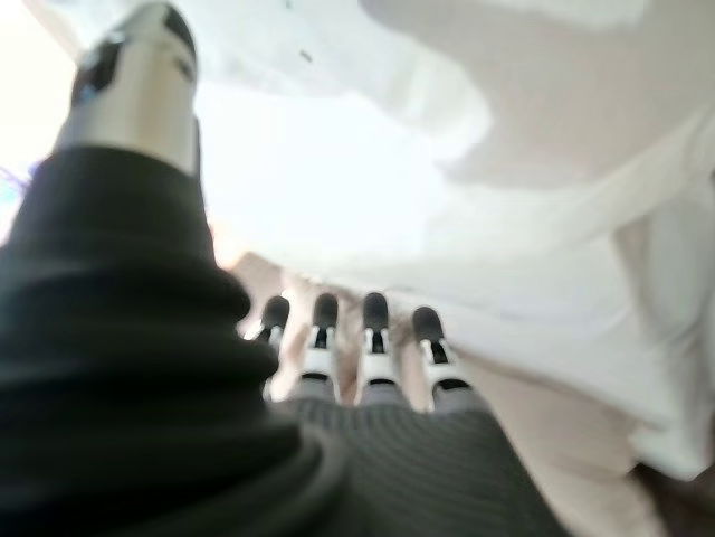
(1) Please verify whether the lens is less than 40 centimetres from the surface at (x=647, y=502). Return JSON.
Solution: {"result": false}
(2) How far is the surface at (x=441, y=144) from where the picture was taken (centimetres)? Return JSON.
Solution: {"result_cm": 30.2}
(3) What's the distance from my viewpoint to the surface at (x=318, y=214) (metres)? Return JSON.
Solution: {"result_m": 0.464}
